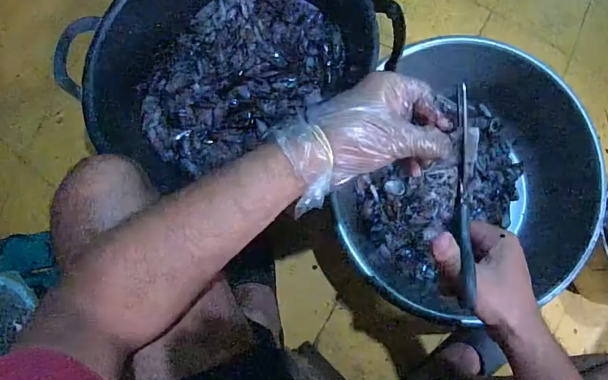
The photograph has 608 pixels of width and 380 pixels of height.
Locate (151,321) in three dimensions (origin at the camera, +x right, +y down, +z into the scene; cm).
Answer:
(-11.1, 9.3, 28.1)

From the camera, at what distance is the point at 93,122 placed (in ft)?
1.80

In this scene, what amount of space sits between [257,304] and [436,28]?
2.100ft

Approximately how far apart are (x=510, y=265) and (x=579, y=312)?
20.18 inches

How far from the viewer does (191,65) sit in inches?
25.95

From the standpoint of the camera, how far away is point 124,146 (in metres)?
0.59

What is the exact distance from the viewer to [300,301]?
747mm

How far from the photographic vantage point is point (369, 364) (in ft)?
2.34

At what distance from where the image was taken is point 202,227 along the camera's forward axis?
28.8cm

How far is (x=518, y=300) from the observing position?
12.69 inches

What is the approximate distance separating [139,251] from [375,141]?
0.19 m

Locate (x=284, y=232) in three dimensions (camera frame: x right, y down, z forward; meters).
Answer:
(-0.036, 0.077, 0.777)

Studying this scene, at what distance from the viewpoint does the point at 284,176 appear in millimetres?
310

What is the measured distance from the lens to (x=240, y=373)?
16.48 inches

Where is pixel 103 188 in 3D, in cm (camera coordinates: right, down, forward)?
(-17.8, -0.1, 34.5)
